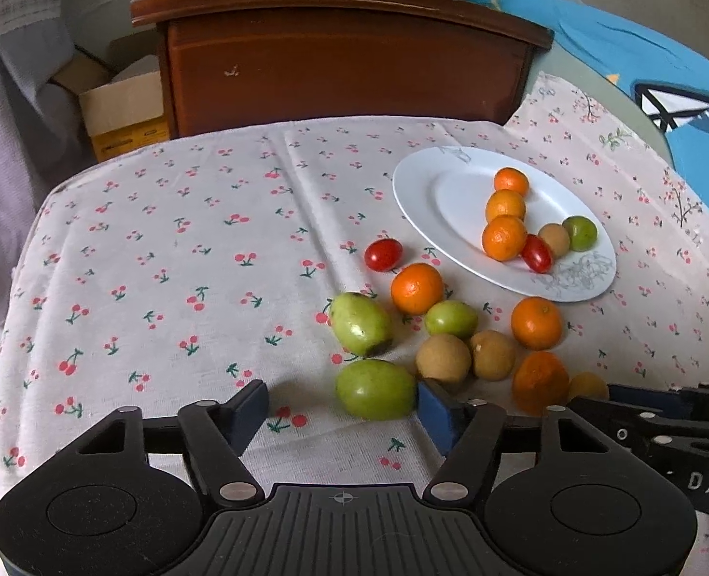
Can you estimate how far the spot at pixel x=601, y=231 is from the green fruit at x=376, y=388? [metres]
0.272 metres

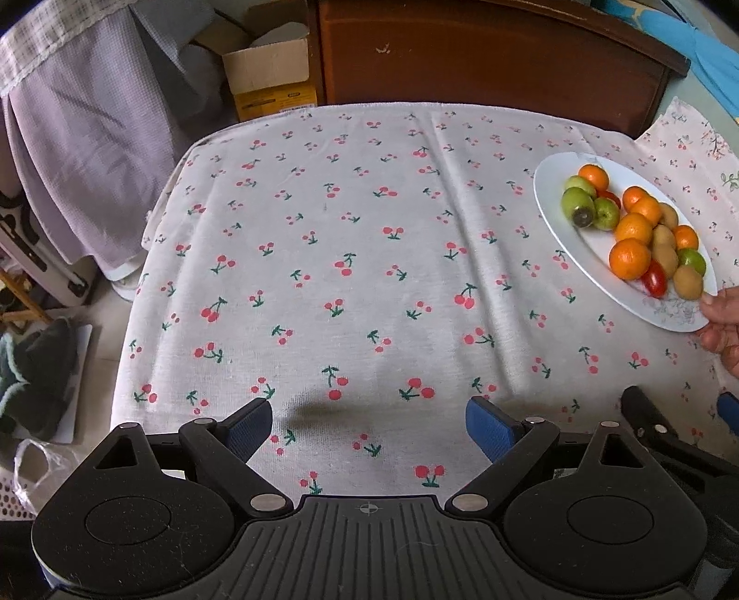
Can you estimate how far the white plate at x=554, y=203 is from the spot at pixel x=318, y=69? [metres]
0.274 metres

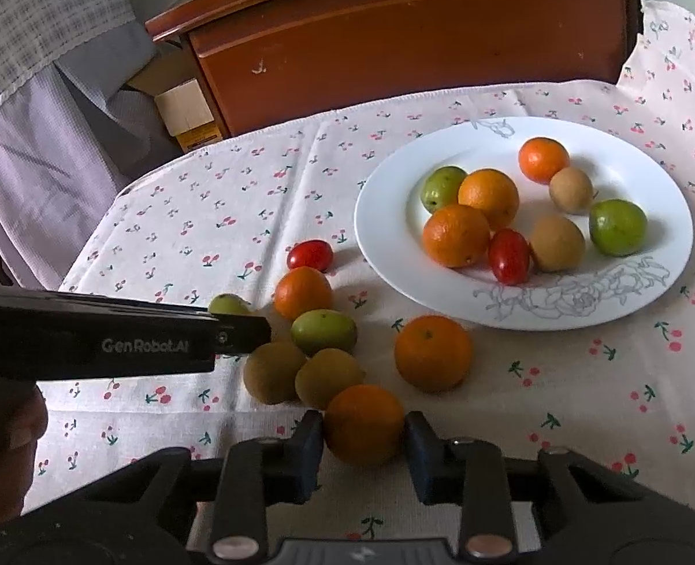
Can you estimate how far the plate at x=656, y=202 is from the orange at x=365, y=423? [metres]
0.215 metres

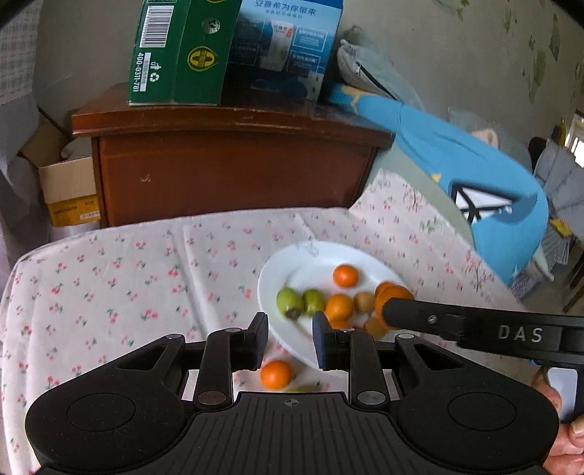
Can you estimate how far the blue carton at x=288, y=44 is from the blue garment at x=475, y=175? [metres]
0.439 metres

